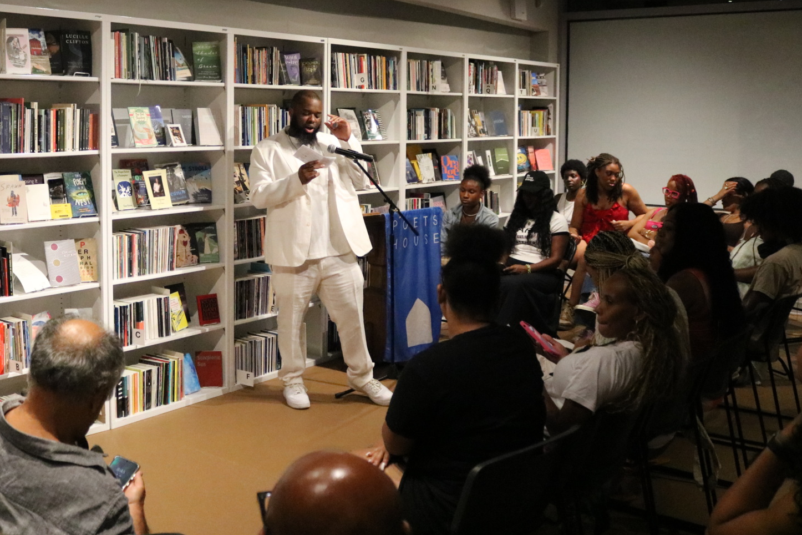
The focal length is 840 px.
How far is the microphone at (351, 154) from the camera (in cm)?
496.9
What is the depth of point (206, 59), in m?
5.109
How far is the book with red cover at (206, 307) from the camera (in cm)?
519.5
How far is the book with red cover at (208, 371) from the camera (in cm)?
517.2
